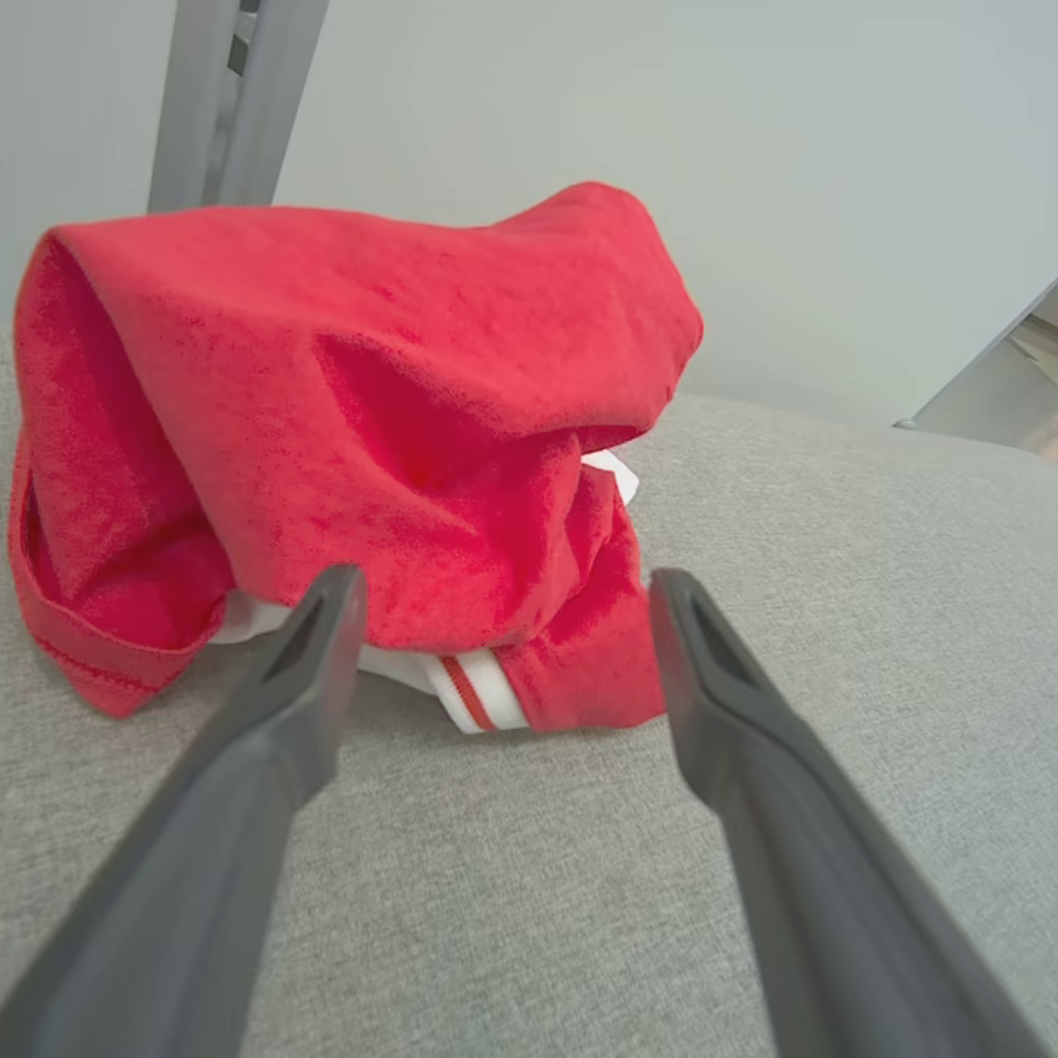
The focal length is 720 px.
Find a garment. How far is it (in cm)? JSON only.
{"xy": [326, 387], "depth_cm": 12.6}
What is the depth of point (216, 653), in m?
0.185
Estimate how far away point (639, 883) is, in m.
0.183
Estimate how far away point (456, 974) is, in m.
0.153
